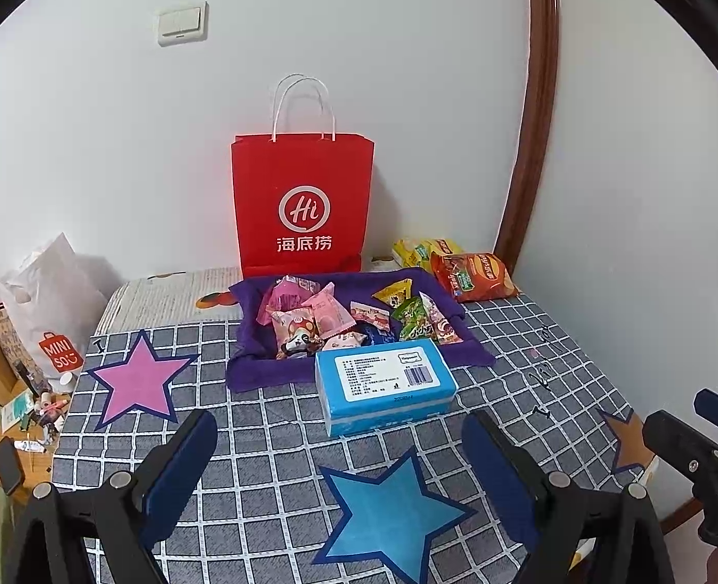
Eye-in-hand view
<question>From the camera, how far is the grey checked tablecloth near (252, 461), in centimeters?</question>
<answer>29.3 cm</answer>
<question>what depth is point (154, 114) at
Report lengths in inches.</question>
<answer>16.4 in</answer>
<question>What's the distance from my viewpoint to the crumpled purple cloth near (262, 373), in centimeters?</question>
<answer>37.6 cm</answer>
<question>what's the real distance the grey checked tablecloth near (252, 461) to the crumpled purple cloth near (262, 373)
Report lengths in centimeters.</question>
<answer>11.6 cm</answer>
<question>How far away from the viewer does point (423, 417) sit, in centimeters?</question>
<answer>37.0 cm</answer>
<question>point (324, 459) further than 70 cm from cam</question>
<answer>no</answer>
